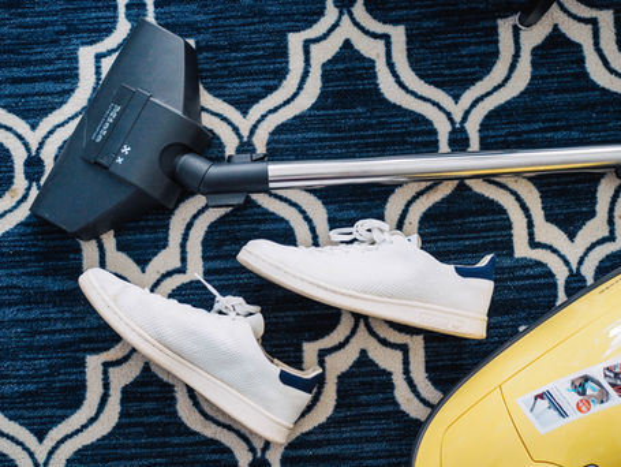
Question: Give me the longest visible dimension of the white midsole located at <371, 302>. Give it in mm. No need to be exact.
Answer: 284

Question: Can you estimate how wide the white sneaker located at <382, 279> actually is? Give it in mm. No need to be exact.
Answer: 98

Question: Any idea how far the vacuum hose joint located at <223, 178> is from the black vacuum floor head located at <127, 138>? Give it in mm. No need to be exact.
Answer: 117

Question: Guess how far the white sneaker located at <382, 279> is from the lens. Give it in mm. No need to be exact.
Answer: 961

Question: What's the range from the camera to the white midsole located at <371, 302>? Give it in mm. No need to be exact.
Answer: 961

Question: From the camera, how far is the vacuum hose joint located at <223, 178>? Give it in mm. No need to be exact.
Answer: 952

